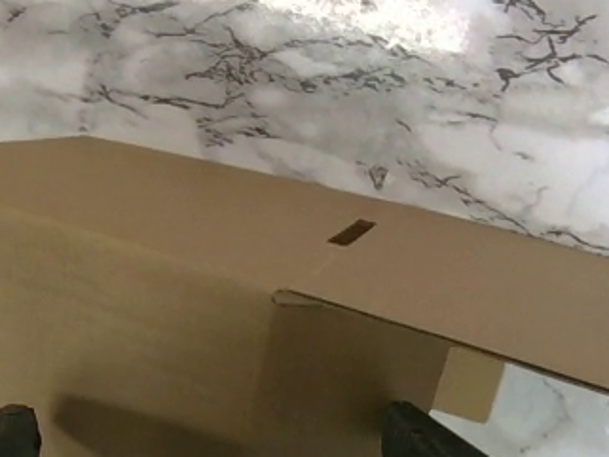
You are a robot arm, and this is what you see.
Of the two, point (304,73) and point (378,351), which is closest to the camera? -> point (378,351)
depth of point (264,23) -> 22.5cm
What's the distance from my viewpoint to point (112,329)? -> 13.7cm
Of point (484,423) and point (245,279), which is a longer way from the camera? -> point (484,423)
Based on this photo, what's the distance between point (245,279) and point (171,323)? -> 1.7cm
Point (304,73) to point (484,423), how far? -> 11.7cm
